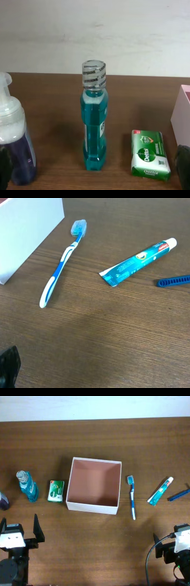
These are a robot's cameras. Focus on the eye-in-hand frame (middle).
Query: From the wrist cam's point of view, where is the toothpaste tube at [137, 262] relative to the gripper's aim, horizontally and vertically in inches? Count left and down as positive.
Result: -2.1, -0.1
Query: Current distance from fingertips to the blue toothbrush at [63, 261] in inches?
Result: 7.8
Query: How much more must the gripper move forward for its fingers to be level with the toothpaste tube at [137, 262] in inches?
Result: 7.3
